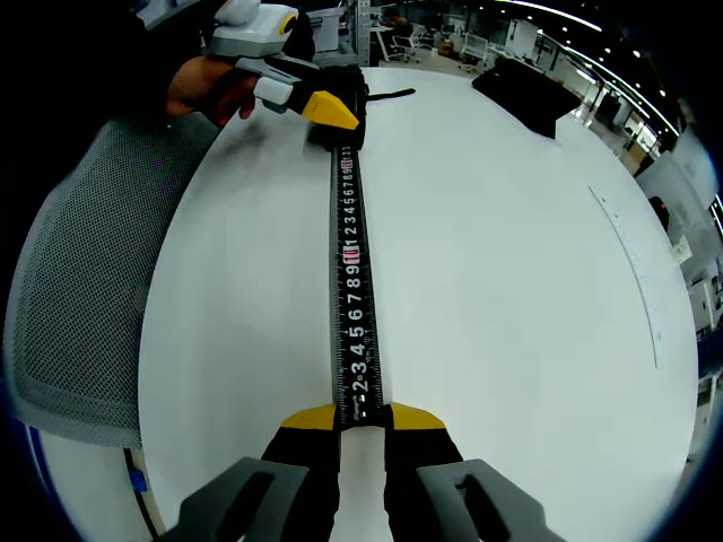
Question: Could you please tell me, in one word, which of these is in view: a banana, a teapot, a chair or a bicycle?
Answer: Chair

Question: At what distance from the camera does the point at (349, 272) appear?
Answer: The point at (349, 272) appears at a camera distance of 136 mm.

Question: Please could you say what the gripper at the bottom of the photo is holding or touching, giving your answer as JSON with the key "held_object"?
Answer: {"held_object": "end of a black measuring tape"}

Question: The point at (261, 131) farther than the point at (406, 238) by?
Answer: The point at (261, 131) sits deeper in the scene than the point at (406, 238), by 79 mm.

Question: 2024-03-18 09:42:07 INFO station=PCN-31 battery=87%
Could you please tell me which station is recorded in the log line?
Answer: Station PCN-31

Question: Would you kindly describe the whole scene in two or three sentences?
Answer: A black measuring tape with white markings is stretched across a white tabletop between the gripper at the bottom and another yellow-tipped device held by a person at the top. A dark mesh chair is on the left, and a black object and a thin ruler-like strip lie on the table to the right. An office-like room with ceiling lights and more chairs is visible in the background.

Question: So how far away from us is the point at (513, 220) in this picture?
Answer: The z-distance from the camera to the point at (513, 220) is 179 mm.

